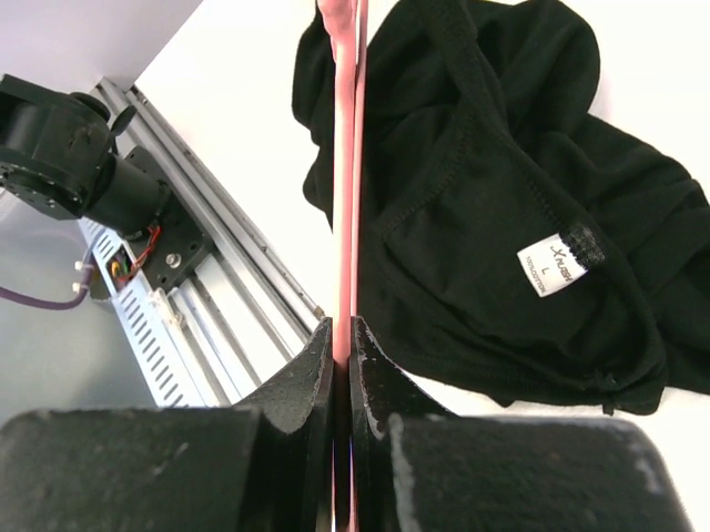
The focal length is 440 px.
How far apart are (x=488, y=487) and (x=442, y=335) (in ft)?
0.674

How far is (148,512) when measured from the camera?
0.029 metres

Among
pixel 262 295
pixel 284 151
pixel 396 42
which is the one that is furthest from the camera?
pixel 284 151

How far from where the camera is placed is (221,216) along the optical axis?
1.283ft

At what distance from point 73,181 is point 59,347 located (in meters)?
0.197

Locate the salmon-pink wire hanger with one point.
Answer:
(344, 166)

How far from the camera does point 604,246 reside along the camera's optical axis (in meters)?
0.187

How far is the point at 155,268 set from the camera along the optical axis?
39.2cm

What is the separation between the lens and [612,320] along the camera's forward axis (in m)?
0.195

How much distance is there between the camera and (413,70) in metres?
0.293

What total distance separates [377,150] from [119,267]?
0.297m

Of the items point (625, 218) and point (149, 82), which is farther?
point (149, 82)

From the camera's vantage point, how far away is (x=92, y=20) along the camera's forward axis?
0.554 metres

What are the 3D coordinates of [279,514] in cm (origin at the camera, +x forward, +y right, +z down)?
(4.0, -0.7, 2.3)

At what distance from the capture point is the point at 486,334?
20.8 centimetres

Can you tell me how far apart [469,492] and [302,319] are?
0.943 ft

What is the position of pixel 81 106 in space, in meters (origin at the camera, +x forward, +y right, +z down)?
(0.328, -0.209, -0.124)

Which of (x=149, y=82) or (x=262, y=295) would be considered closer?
(x=262, y=295)
